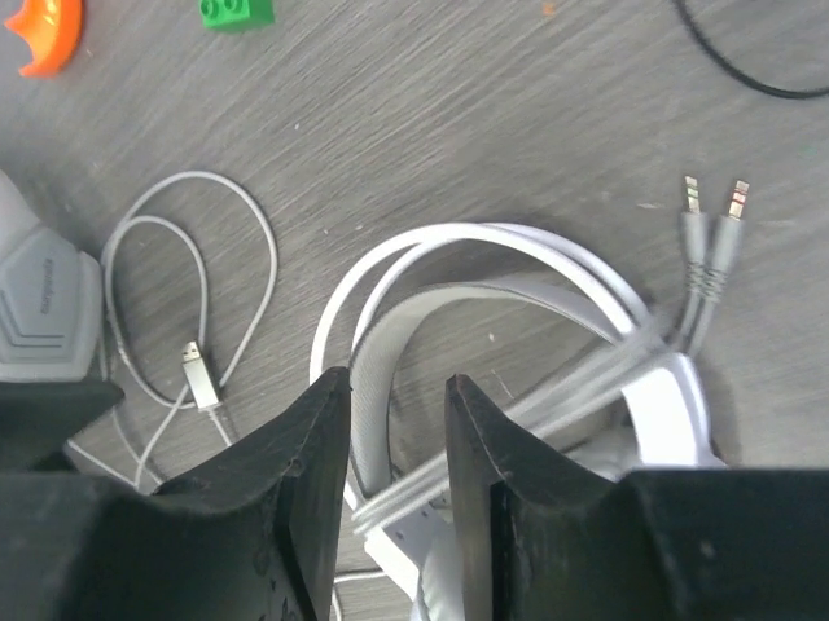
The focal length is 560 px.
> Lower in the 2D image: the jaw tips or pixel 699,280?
the jaw tips
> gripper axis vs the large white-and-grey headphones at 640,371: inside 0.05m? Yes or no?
no
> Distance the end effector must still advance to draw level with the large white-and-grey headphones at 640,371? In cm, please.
2.9cm
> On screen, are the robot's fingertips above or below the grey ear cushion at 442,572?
above
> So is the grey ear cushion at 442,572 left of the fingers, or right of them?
right
